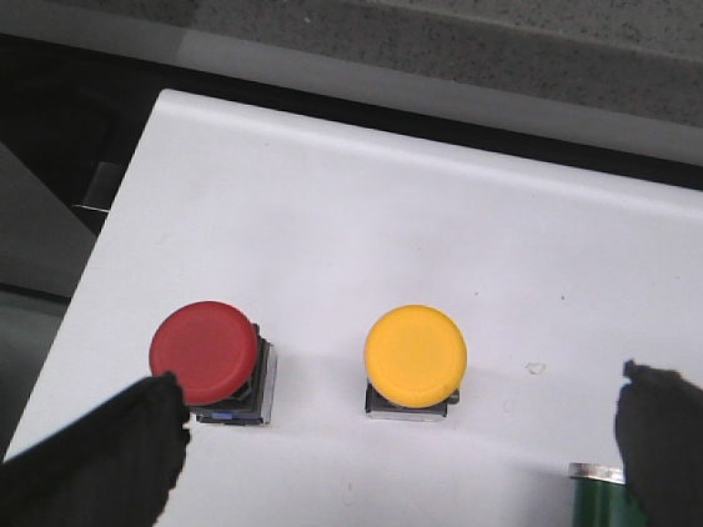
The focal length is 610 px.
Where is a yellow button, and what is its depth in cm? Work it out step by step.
Location: (415, 355)
Edges: (415, 305), (415, 407)
Apparent span = 407 − 305 = 102 px
Real span ≈ 3.8 cm
Depth = focal length × real span / apparent span = 610 × 3.8 / 102 = 22.7 cm
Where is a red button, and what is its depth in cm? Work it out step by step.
Location: (206, 342)
Edges: (168, 317), (243, 383)
Apparent span = √((243 − 168)² + (383 − 317)²) = 100 px
Real span ≈ 3.7 cm
Depth = focal length × real span / apparent span = 610 × 3.7 / 100 = 22.6 cm
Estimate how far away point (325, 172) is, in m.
0.336
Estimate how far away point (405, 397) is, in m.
0.219
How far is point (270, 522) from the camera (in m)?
0.269
